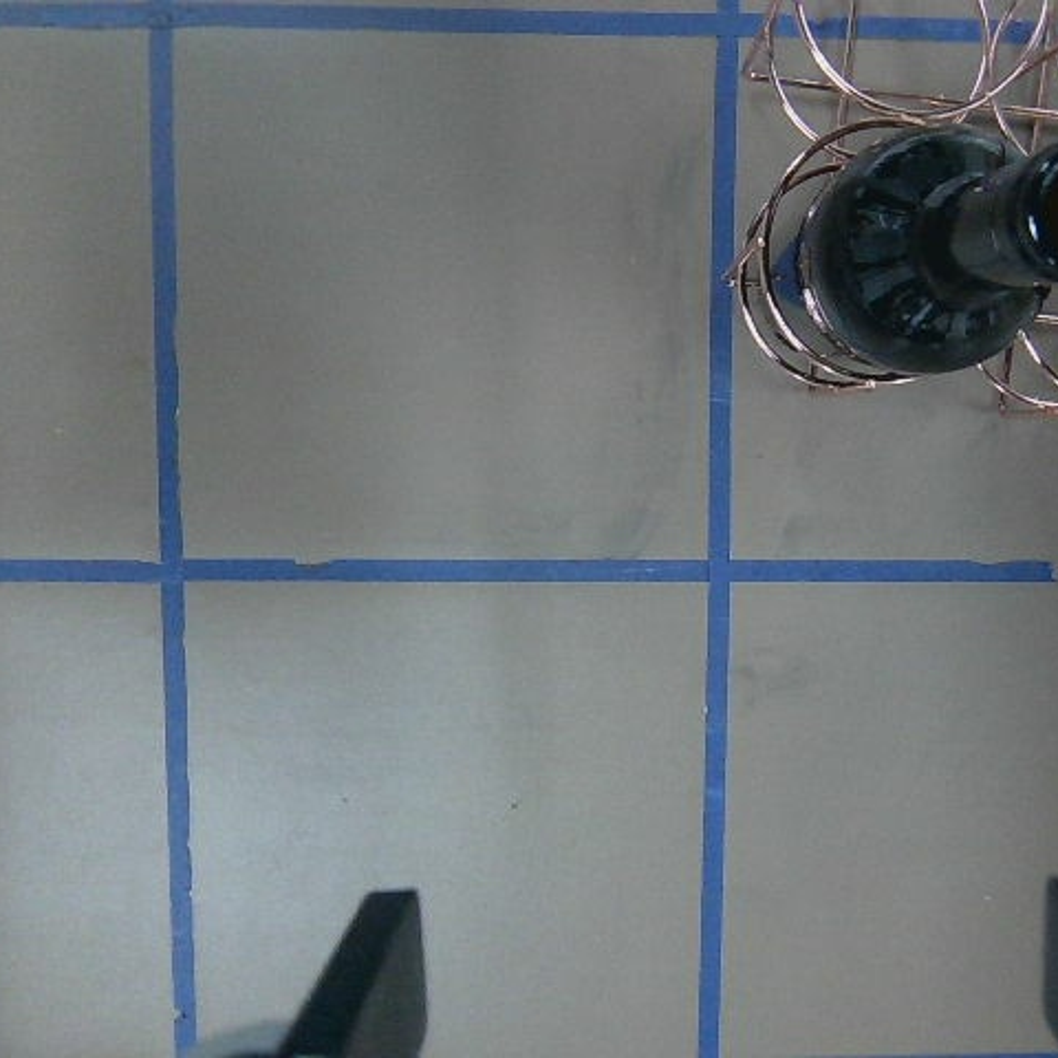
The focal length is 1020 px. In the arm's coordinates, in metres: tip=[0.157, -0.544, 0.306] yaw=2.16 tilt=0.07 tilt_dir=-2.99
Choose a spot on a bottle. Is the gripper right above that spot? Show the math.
Bottle: pixel (926, 254)
Where the gripper would land: (661, 635)
Error right in the picture ≈ 0.064 m
Error up in the picture ≈ 0.125 m
Picture right, in the arm's axes = (cos(yaw), sin(yaw)) = (cos(2.16), sin(2.16)) = (-0.556, 0.831)
Picture up, in the arm's axes = (-sin(yaw), cos(yaw)) = (-0.831, -0.556)
Move = error right · picture right + error up · picture up = 0.064 · (-0.556, 0.831) + 0.125 · (-0.831, -0.556) = (-0.139, -0.016) m
Goal = tip + move = (0.157, -0.544) + (-0.139, -0.016) = (0.018, -0.560) m
Distance to move = √((-0.139)² + (-0.016)²) = 0.140 m
Lined up (within 0.02 m)? 0.140 ≥ 0.02, so no
